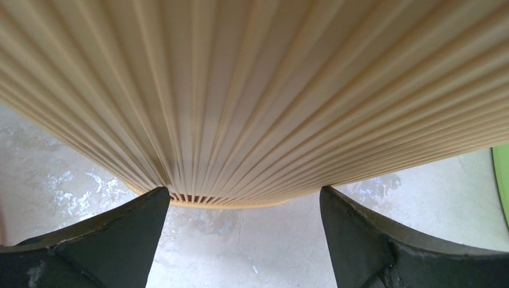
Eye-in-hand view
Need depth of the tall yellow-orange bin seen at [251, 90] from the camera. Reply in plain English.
The depth is 5.9 cm.
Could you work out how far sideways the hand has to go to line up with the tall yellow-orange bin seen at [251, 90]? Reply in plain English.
Looks like 0.6 cm to the right.
